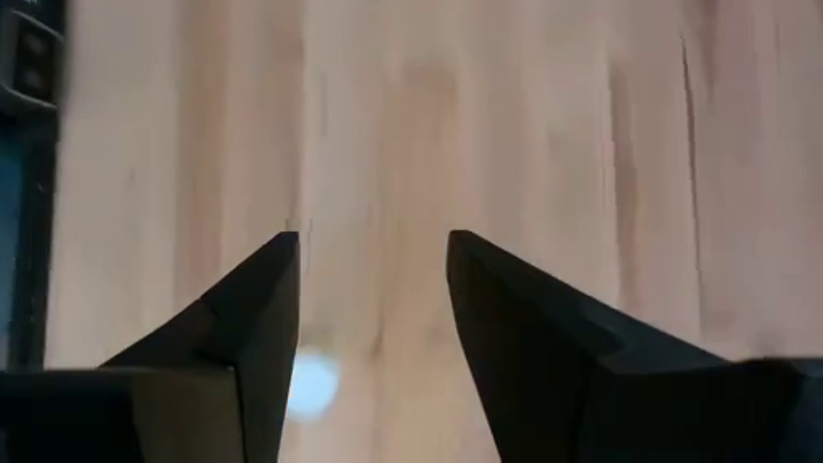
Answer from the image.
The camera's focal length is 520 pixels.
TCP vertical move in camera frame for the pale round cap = down
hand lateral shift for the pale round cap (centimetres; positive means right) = -2
